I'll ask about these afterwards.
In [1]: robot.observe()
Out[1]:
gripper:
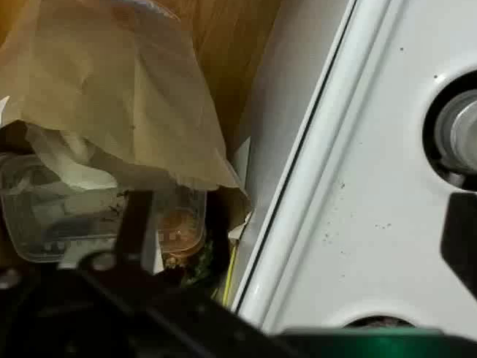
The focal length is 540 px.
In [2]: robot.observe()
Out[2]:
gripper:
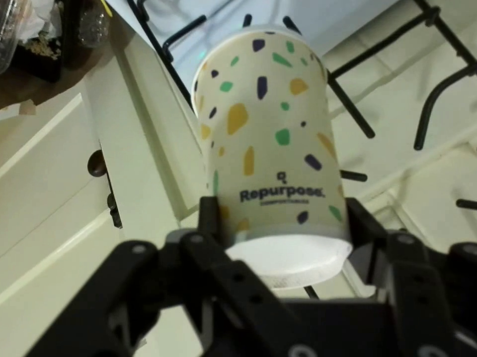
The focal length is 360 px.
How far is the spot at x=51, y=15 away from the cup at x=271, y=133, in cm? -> approximately 52.6 centimetres
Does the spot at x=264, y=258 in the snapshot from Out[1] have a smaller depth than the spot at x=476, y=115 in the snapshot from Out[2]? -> nope
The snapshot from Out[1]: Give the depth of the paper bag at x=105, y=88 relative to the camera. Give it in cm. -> approximately 53.2 centimetres
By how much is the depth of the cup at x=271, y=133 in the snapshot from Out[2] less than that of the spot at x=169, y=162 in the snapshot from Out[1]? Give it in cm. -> 37.3 centimetres
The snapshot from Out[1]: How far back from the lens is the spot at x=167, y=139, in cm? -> approximately 55.4 centimetres
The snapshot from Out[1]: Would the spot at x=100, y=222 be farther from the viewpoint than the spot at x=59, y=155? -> yep
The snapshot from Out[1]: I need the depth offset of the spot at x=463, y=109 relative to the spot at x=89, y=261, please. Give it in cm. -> approximately 33.5 centimetres
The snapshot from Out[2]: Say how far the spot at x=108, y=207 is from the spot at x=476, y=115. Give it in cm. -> approximately 62.5 centimetres
